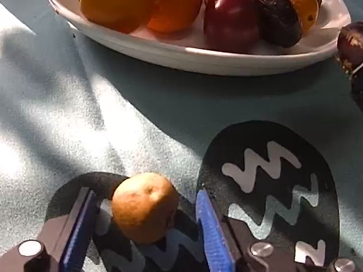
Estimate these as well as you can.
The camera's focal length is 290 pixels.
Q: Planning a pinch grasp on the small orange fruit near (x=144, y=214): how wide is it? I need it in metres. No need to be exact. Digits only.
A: 0.03
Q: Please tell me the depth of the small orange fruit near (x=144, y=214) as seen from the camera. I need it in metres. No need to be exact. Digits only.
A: 0.10
